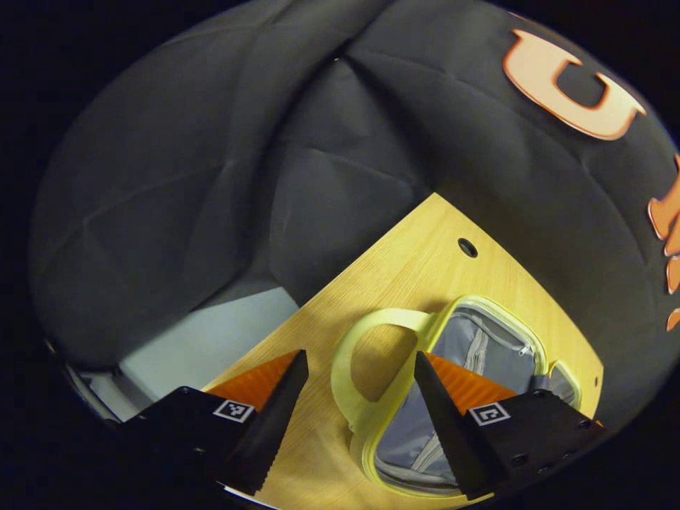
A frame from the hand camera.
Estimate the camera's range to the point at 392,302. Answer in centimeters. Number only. 28.3
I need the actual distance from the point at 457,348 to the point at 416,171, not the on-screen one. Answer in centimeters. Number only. 50.4
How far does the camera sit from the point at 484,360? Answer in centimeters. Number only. 23.0
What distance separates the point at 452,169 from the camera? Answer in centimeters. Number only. 47.6
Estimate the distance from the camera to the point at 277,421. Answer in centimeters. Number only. 7.4
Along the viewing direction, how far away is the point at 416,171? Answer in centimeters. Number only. 54.9
